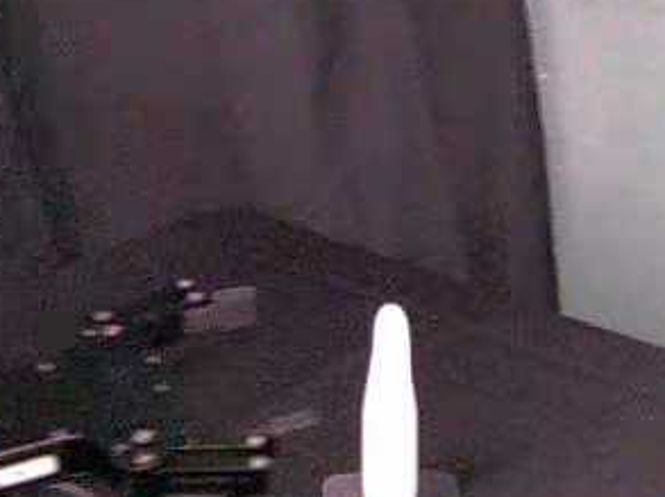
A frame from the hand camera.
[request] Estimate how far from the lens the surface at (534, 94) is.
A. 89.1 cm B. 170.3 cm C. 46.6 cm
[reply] A
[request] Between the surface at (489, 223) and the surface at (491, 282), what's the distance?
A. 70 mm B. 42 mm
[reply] A
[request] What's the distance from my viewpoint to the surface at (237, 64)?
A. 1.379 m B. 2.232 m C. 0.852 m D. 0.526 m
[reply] C
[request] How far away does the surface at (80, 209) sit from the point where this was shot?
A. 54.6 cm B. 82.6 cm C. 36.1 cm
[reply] B
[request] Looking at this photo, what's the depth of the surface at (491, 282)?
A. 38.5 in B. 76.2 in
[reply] A
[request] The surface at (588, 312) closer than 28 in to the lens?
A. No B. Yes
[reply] A
